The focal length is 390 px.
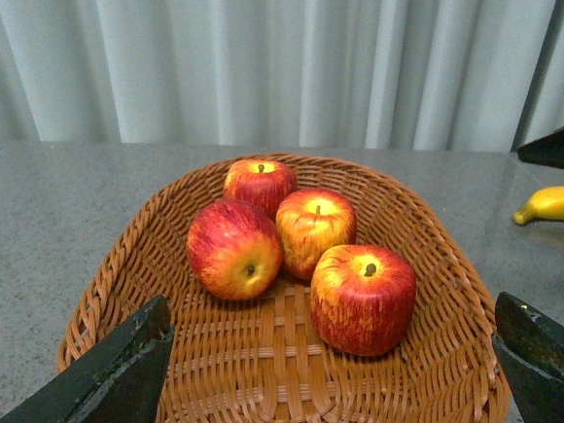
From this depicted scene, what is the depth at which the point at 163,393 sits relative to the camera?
23.3 centimetres

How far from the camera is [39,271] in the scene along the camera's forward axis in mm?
357

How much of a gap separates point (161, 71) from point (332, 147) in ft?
0.985

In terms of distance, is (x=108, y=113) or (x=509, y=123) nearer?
(x=509, y=123)

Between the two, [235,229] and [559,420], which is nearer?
[559,420]

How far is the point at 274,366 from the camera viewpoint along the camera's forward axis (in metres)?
0.252

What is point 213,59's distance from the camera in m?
0.599

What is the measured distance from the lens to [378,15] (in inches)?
21.90

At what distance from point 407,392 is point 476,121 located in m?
0.533

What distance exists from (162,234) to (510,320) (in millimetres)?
280

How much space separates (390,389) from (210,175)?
0.255 meters

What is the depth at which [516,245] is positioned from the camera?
1.291 feet

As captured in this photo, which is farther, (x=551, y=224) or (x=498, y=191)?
(x=498, y=191)

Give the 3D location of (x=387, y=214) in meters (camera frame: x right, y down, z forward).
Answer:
(0.097, 0.003, 0.354)

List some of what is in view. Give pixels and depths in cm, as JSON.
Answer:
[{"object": "apples", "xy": [364, 294], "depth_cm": 22.9}, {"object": "apple basket", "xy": [291, 388], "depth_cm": 23.8}]

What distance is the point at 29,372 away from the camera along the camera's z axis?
0.260 metres

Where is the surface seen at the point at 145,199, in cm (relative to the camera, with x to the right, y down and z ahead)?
(-16.8, -1.4, 48.1)

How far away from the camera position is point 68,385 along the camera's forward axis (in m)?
0.068
